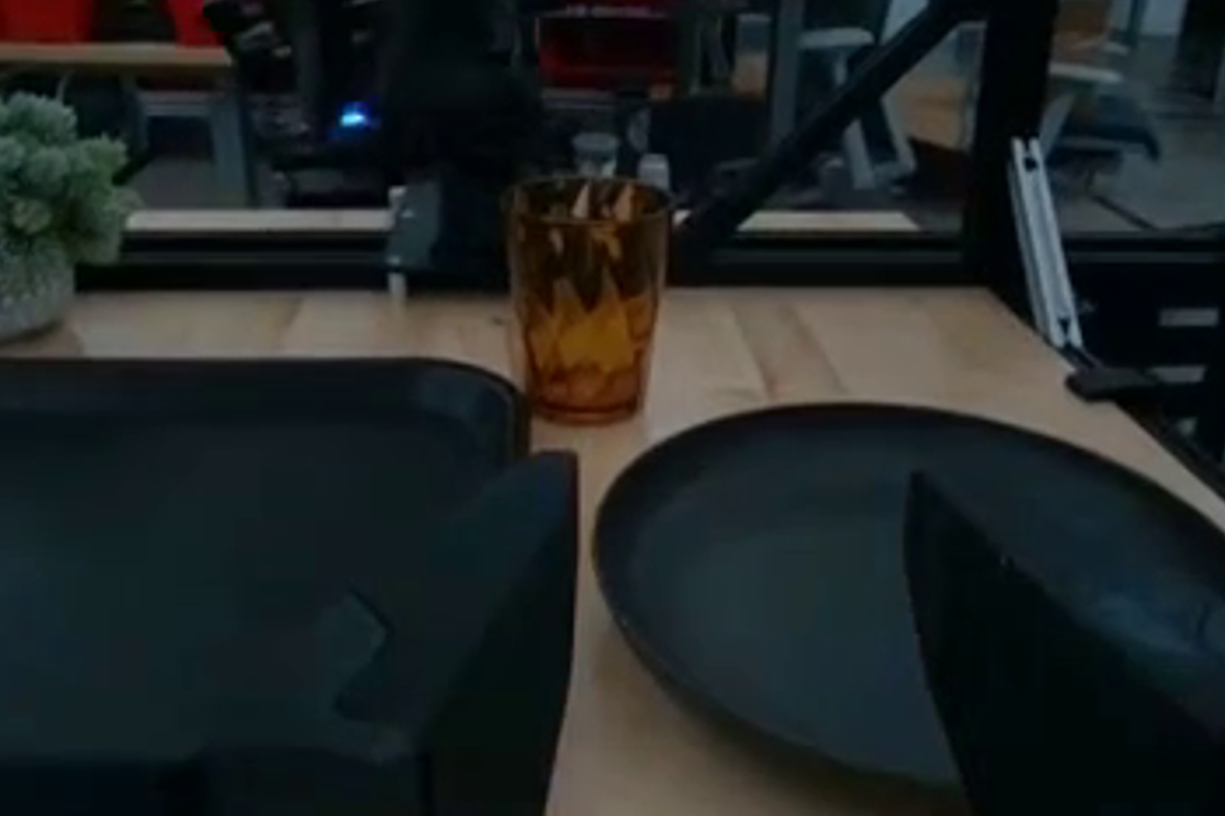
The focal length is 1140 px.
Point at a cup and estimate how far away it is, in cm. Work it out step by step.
Position in the image: (586, 222)
Opposite edges: (588, 176), (588, 422)
Size in pixels = 422 − 176 = 246 px
True size ≈ 12.9 cm
Depth = focal length × true size / size in pixels = 1140 × 12.9 / 246 = 59.8 cm
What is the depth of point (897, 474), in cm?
52.9
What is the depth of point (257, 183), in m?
2.59
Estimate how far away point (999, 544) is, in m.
0.09
